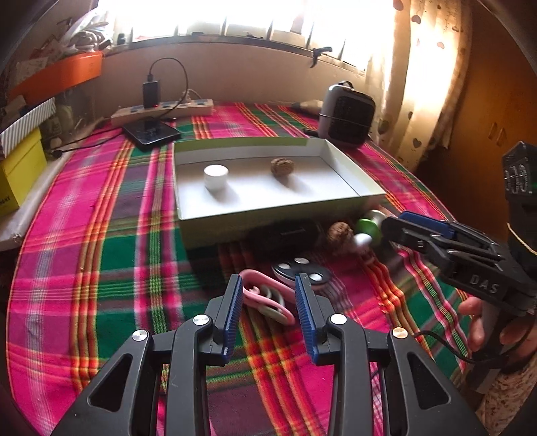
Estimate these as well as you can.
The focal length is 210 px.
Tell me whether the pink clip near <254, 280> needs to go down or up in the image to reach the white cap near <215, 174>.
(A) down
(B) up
B

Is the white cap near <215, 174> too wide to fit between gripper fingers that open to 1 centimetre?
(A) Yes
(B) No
A

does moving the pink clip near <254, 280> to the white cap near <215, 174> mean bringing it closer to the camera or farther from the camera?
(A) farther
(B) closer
A

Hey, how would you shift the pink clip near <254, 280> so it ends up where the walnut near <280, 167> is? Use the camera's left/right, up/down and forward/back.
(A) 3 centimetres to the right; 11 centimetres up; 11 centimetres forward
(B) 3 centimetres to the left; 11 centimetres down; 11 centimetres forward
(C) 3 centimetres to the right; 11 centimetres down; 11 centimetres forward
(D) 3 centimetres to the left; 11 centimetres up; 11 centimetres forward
A

